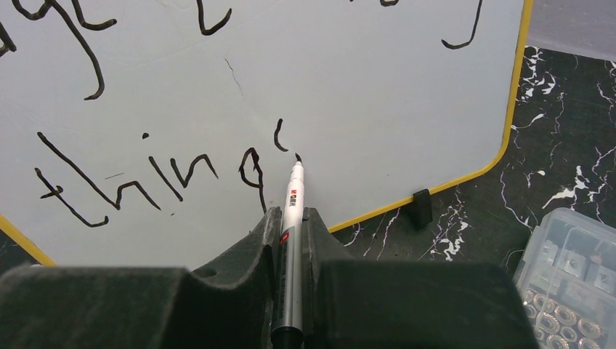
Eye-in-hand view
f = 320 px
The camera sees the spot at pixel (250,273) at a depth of 72 millimetres.
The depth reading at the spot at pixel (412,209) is 265 millimetres.
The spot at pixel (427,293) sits 32 millimetres from the camera.
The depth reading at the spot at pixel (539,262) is 206 millimetres.
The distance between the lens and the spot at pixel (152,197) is 196 millimetres.
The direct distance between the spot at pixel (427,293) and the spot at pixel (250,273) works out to 48 millimetres.
